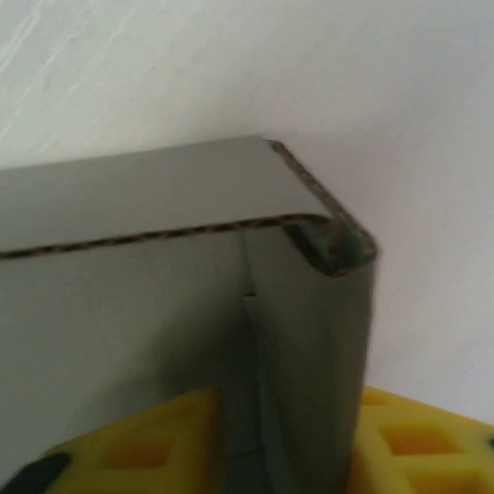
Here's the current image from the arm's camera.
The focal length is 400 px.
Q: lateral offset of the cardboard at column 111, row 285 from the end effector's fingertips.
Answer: 3.3 centimeters left
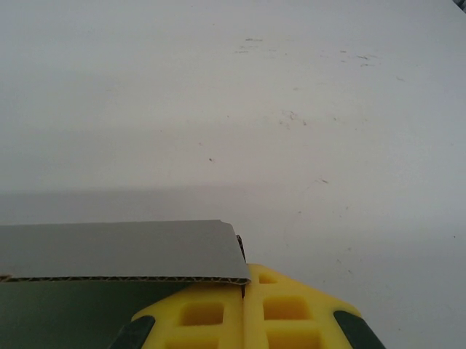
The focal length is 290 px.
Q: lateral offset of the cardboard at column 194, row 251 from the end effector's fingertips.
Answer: 1.3 centimeters left
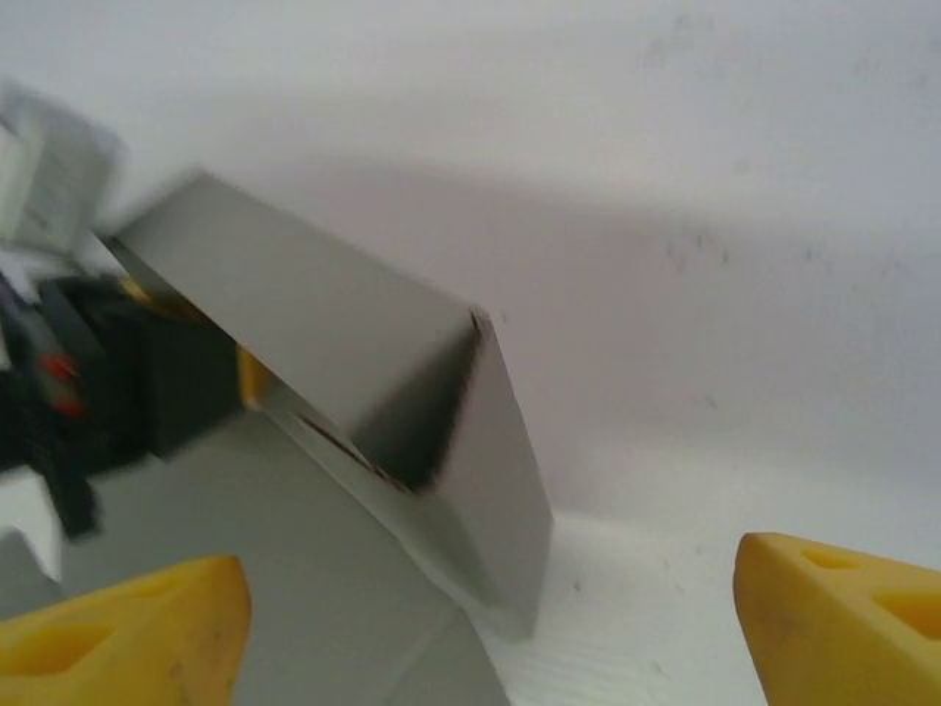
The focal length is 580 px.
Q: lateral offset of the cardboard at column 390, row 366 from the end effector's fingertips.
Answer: 1.9 centimeters left
